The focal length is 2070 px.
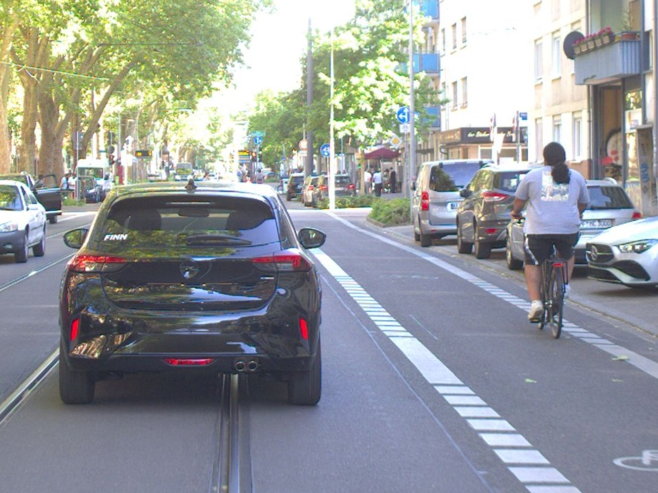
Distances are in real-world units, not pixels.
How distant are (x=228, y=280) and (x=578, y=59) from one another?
57.5 m

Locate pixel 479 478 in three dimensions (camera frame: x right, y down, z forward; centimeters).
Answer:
(77, 119, 1069)

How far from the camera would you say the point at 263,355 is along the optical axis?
12404 millimetres

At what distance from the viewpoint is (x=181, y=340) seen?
1248 cm

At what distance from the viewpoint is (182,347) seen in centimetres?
1248

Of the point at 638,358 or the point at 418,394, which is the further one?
the point at 638,358

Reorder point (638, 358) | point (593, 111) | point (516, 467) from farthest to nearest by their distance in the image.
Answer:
point (593, 111), point (638, 358), point (516, 467)

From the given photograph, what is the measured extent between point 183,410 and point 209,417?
0.36m

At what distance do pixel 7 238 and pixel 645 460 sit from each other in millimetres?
23868

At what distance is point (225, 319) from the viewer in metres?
12.5

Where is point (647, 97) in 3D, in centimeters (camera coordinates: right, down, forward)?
(863, -403, 5643)

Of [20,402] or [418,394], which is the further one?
[418,394]

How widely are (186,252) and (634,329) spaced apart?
10.1 m

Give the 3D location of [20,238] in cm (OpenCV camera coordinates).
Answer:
(-521, -13, 3478)

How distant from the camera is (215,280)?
41.1ft

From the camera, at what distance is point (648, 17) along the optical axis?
54485 millimetres

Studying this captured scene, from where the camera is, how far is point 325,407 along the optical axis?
1293 centimetres

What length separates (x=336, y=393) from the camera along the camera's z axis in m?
14.2

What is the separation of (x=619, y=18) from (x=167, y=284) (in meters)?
50.1

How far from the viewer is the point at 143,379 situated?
13.0m

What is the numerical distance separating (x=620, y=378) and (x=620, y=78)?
42615 millimetres

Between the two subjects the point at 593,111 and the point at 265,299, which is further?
the point at 593,111

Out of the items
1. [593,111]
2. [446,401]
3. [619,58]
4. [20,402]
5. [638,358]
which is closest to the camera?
[20,402]
